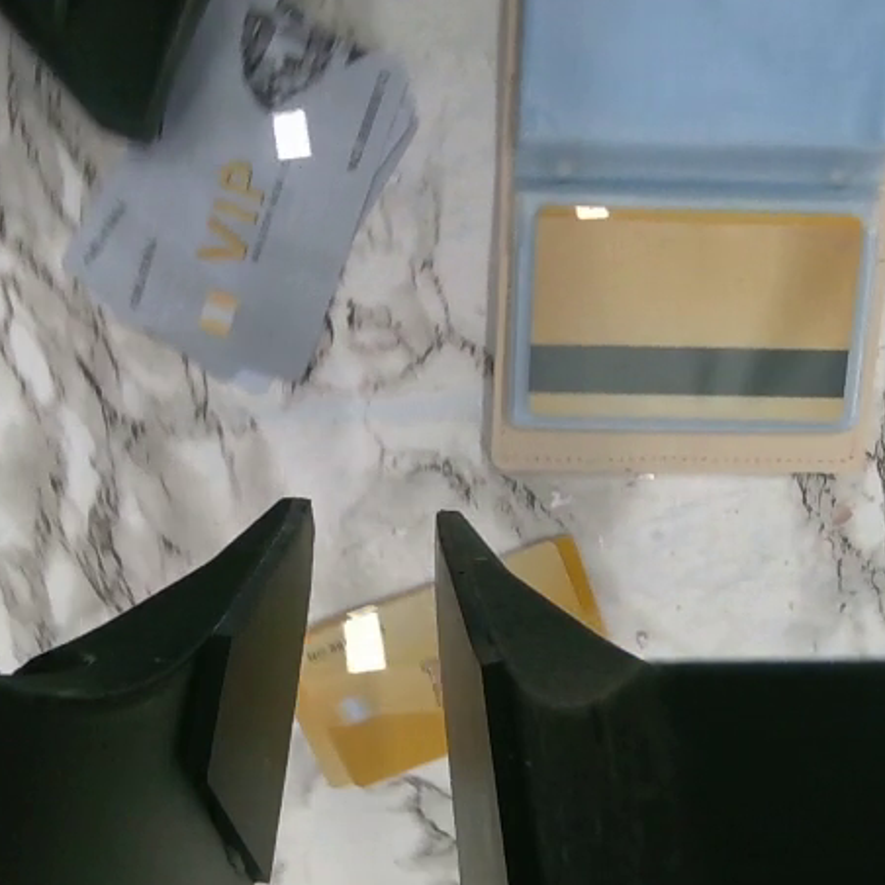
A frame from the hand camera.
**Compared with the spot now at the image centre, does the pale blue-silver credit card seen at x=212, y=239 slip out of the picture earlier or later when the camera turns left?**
later

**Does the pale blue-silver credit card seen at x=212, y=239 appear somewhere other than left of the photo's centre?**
no

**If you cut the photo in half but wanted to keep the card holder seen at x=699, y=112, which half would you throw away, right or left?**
left

